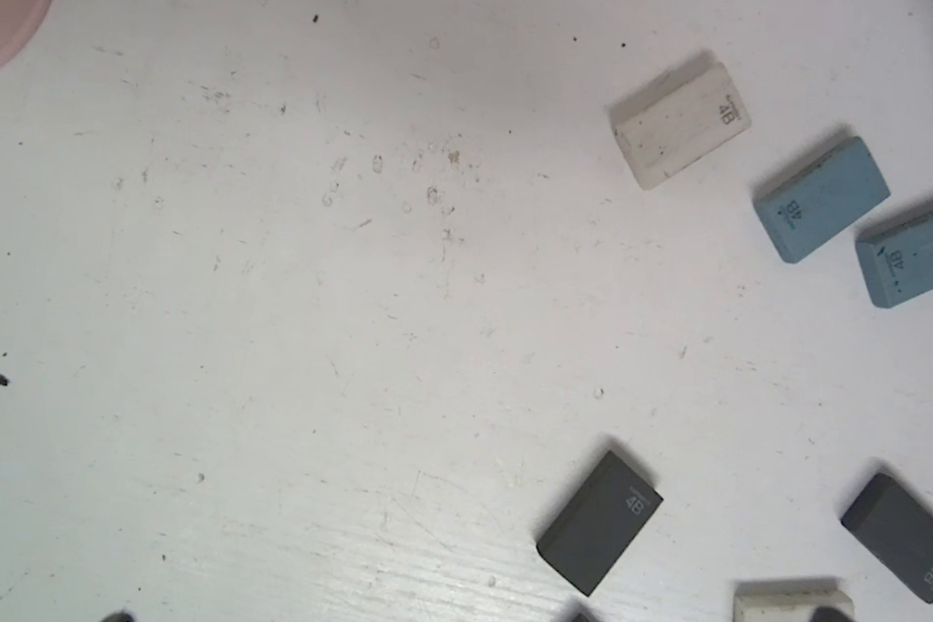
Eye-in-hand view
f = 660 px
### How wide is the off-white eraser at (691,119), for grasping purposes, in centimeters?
2.5 cm

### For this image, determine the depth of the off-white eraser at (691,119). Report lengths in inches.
9.3 in

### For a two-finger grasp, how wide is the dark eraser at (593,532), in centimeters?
2.6 cm

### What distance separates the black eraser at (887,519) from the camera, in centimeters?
25.3 cm

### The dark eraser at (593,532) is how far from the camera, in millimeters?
240 mm

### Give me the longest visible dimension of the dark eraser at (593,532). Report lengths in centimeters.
4.3 cm

